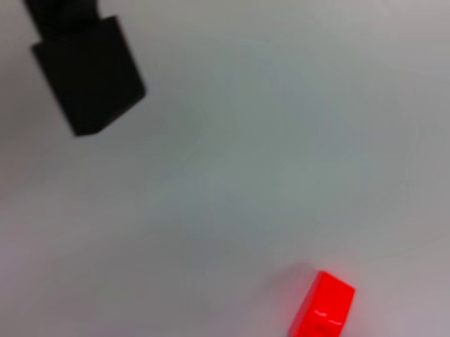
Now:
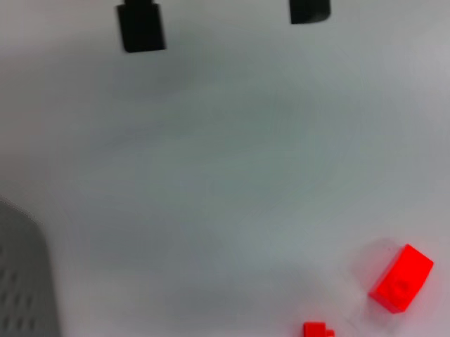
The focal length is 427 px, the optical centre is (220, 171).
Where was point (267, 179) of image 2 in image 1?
[159, 211]
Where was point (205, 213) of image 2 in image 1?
[89, 267]
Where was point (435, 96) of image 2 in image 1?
[340, 78]
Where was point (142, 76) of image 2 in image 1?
out of view
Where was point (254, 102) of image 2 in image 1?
[131, 115]
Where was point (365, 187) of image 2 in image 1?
[272, 203]
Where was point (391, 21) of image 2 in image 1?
out of view
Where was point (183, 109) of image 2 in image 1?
[42, 135]
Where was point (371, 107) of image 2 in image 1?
[269, 101]
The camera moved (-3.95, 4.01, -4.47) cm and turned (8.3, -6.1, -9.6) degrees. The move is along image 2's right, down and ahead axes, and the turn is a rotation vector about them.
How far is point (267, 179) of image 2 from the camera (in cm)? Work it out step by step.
Match in image 1: (159, 211)
Lens distortion: small
Corrected for the turn = (159, 211) rotated by (-8.3, 6.1, 9.6) degrees = (193, 267)
Disparity in y = 267 - 179 = 88 px
Pixels from centre = 267 - 171 = 96 px
Depth = (focal length * move down - pixels from centre * move ahead) / disparity = (427 * 4.01 - 96 * (-4.47)) / 88 = (1712.27 - (-429.12)) / 88 = 2141.39 / 88 = 24.3 cm
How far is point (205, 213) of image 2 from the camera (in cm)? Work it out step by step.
Match in image 1: (89, 267)
Lens distortion: small
Corrected for the turn = (89, 267) rotated by (-8.3, 6.1, 9.6) degrees = (114, 310)
Disparity in y = 310 - 213 = 97 px
Pixels from centre = 310 - 171 = 139 px
Depth = (focal length * move down - pixels from centre * move ahead) / disparity = (427 * 4.01 - 139 * (-4.47)) / 97 = (1712.27 - (-621.33)) / 97 = 2333.6 / 97 = 24.1 cm
